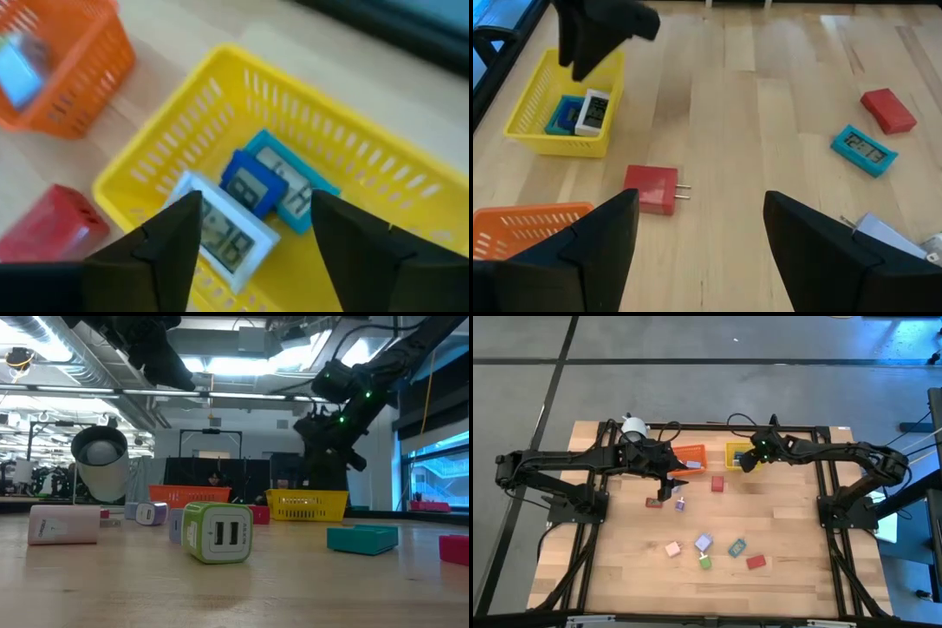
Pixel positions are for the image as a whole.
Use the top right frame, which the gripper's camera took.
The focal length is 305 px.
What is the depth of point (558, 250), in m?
0.06
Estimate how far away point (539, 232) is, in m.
0.30
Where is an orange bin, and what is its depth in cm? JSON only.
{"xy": [523, 230], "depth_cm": 30.1}
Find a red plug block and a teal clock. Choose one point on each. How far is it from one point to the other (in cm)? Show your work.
Red plug block: pixel (654, 189), depth ≈ 32.0 cm
Teal clock: pixel (865, 150), depth ≈ 35.0 cm
Offset in the image plane ≈ 24.7 cm
Depth offset = 35.0 - 32.0 = 3.0 cm
Straight-line distance = √(offset in the image plane² + depth offset²) = √(24.7² + 3.0²) = 24.9 cm
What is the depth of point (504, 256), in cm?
30.3
